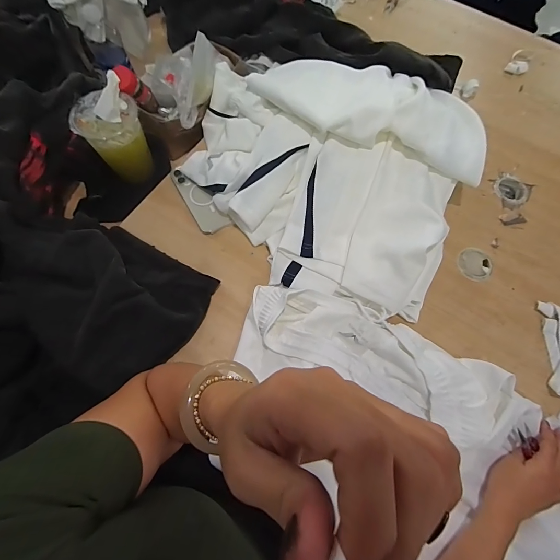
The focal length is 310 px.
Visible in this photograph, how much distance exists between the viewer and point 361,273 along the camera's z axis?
1.686 ft

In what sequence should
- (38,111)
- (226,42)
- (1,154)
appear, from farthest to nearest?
(226,42)
(38,111)
(1,154)

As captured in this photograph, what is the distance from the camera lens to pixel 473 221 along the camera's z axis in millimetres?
615

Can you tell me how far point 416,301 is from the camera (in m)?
0.528

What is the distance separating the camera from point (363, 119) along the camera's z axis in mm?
504

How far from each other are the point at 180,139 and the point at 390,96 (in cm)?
42.1

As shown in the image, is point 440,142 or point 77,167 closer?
point 440,142

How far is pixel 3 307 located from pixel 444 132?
744mm

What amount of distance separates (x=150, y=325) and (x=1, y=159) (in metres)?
0.382

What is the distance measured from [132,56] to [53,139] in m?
0.337

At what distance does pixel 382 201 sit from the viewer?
525 millimetres

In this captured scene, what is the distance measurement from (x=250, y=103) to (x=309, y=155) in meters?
0.156

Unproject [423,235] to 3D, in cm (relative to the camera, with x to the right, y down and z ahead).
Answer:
(22.9, -7.0, 49.3)

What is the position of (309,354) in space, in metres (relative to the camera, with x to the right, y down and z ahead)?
(0.048, 0.122, 0.504)

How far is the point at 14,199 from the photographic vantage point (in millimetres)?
506

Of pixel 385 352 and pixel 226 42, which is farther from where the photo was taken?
pixel 226 42

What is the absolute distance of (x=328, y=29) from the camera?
64.9cm

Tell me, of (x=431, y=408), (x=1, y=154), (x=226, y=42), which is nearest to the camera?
(x=431, y=408)

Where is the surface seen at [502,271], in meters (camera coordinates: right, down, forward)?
(0.412, -0.016, 0.574)

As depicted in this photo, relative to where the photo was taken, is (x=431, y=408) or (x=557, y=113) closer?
(x=431, y=408)

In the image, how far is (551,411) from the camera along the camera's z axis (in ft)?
1.614

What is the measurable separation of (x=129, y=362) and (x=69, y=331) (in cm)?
9.6

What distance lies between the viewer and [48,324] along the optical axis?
1.458 feet
